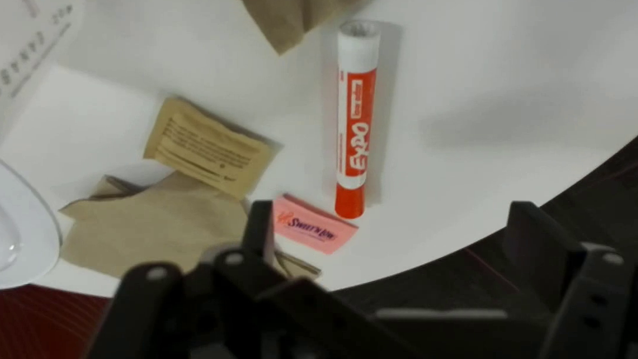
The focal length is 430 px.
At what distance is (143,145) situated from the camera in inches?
9.50

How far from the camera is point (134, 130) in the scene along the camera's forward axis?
0.234 meters

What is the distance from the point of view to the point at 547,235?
13.6 cm

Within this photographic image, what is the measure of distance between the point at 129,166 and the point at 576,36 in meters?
0.243

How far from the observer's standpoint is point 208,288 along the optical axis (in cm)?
11.2

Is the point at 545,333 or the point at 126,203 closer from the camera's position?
the point at 545,333

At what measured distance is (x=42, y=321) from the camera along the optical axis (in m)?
0.755

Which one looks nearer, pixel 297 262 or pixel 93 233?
pixel 93 233

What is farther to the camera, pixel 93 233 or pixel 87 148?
pixel 93 233

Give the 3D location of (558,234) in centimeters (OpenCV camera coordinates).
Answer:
(7.1, 1.6, 13.1)

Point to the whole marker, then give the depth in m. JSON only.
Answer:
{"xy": [356, 113], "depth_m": 0.211}

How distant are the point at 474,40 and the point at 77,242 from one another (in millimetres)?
276

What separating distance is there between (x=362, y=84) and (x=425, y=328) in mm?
130

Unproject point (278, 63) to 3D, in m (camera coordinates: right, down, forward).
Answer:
(-0.020, -0.056, 0.207)

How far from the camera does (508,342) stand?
9.0 cm

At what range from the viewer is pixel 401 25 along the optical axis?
194 mm

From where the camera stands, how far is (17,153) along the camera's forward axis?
244 millimetres

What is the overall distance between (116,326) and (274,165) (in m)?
0.170
